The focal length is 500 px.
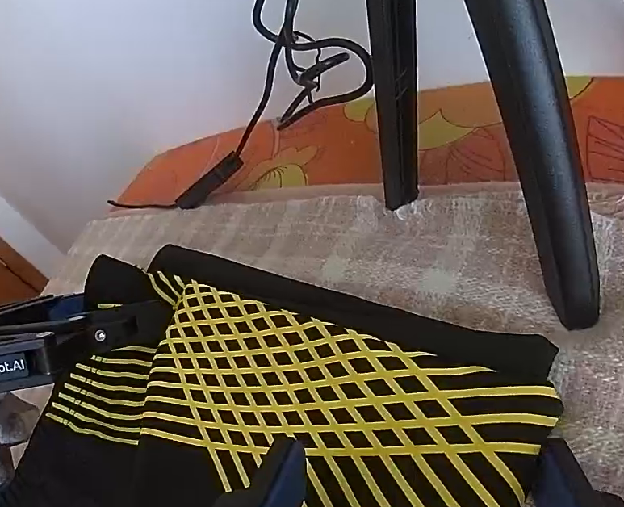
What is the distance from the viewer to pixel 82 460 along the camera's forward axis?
0.205 m

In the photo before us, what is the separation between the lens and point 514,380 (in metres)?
0.117

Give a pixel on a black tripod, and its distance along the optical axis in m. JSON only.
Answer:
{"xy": [486, 39], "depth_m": 0.107}

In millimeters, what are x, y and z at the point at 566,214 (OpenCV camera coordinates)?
(64, -11, 115)

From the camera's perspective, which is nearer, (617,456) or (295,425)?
(617,456)

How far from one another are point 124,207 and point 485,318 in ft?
1.318

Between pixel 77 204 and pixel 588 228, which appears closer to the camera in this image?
pixel 588 228

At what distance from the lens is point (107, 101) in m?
0.500

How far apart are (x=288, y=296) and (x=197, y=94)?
28.1 cm

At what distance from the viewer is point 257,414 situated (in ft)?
0.531

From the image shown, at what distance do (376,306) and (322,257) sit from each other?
4.9cm

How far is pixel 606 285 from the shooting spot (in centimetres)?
12.5

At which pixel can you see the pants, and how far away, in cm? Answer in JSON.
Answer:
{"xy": [405, 403], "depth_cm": 13.3}

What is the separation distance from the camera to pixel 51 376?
0.173m

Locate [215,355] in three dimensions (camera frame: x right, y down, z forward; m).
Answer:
(-0.039, 0.039, 0.192)

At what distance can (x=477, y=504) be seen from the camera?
10.2cm

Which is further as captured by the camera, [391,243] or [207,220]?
[207,220]

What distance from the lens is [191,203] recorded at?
33.3 cm

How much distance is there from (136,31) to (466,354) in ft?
1.237
